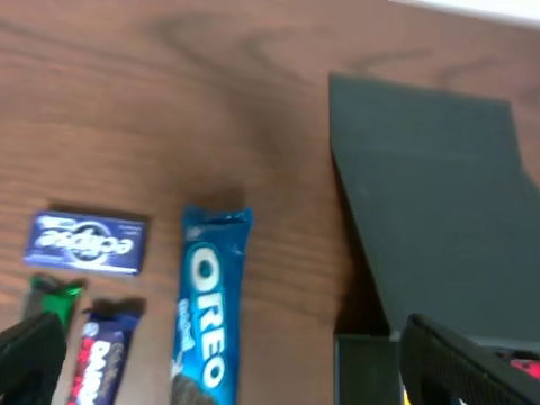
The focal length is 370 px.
> In the camera view, which side of the dark blue wrapper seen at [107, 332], left or right, faces toward the gripper?
Right
> Suppose the frame were flipped horizontally; would the Oreo packet seen at [205, 363] then be leftward of the dark blue wrapper?
Yes
